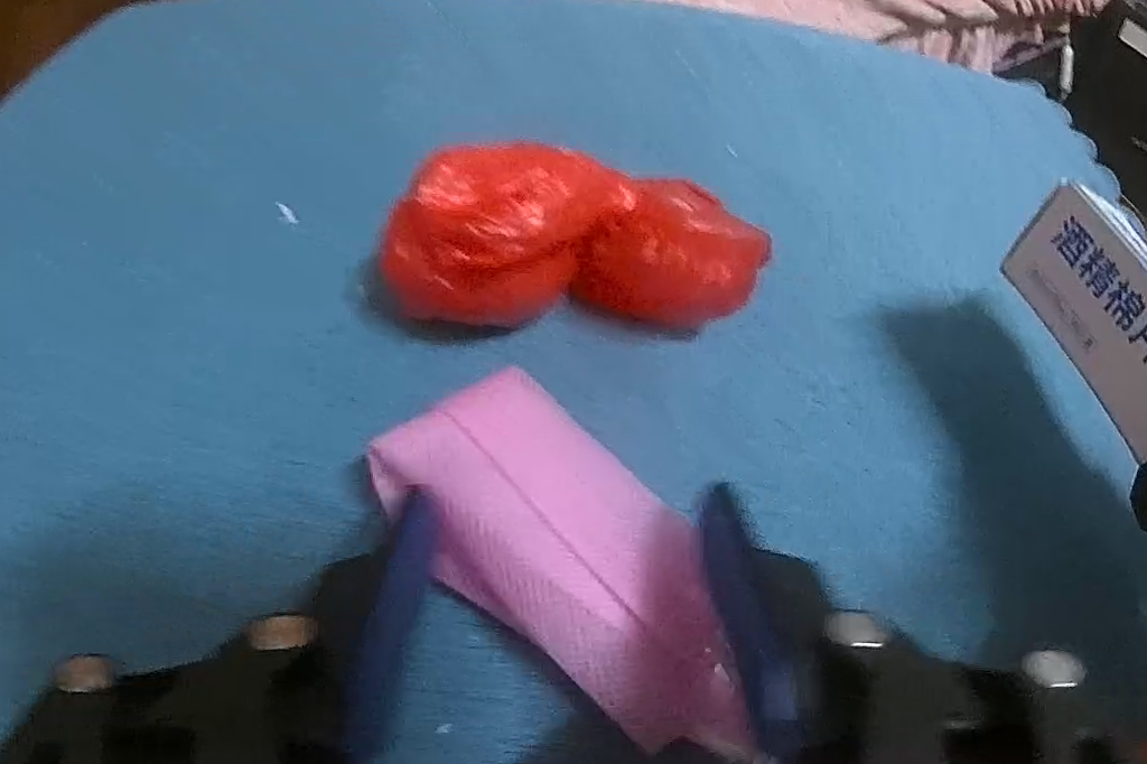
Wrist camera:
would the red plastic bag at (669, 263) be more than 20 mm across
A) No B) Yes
B
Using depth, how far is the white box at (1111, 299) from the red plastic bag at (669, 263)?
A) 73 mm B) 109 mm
B
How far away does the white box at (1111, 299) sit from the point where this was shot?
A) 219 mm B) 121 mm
B
